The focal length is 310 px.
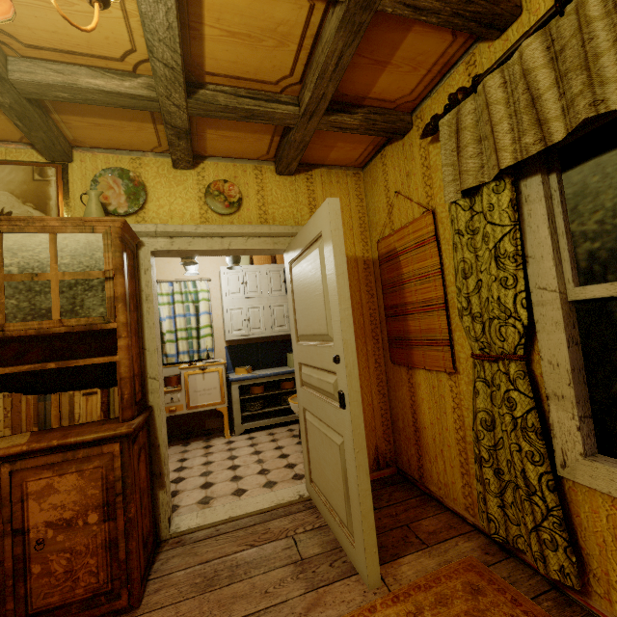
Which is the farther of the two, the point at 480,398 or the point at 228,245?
the point at 228,245

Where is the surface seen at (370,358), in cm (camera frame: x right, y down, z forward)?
(58, 46, 288)

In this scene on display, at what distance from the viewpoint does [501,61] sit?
146 centimetres

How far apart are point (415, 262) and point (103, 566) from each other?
265cm

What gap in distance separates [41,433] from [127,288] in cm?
95

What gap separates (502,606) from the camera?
1450 millimetres

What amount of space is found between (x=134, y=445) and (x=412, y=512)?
1.95 m

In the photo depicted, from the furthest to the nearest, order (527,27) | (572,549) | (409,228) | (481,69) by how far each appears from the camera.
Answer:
(409,228), (481,69), (527,27), (572,549)

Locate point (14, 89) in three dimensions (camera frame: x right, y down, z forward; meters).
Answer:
(-1.54, -1.15, 1.62)

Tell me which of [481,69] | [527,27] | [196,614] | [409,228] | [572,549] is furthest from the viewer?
[409,228]

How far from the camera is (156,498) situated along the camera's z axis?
87.6 inches

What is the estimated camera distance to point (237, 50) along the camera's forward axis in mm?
1658

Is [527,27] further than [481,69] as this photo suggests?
No

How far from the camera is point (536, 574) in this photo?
1628mm

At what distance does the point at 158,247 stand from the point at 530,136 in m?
2.38

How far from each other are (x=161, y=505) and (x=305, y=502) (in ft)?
3.56

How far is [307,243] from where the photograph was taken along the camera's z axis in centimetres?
213

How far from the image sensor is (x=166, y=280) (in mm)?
4727

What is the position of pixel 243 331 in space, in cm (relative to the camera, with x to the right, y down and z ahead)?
(-98, 34, 464)

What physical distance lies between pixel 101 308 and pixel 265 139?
172cm

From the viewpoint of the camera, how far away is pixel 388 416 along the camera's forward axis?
113 inches

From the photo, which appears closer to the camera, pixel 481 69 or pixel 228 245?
pixel 481 69

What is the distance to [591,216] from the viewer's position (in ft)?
4.48
